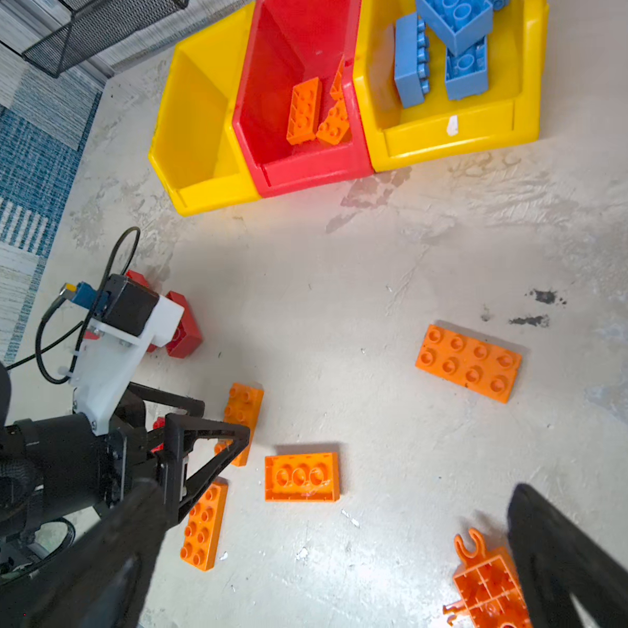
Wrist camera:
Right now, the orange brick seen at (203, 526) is 27.7cm from the gripper tips.
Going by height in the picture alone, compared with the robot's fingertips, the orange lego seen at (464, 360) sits higher.
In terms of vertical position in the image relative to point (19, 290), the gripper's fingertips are further down.
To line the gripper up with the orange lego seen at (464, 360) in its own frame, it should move 9.2cm to the right and 5.2cm down.
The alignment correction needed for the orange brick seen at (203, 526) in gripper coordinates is 11.4cm to the left and 21.2cm down.
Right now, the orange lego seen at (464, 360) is 17.5cm from the gripper tips.
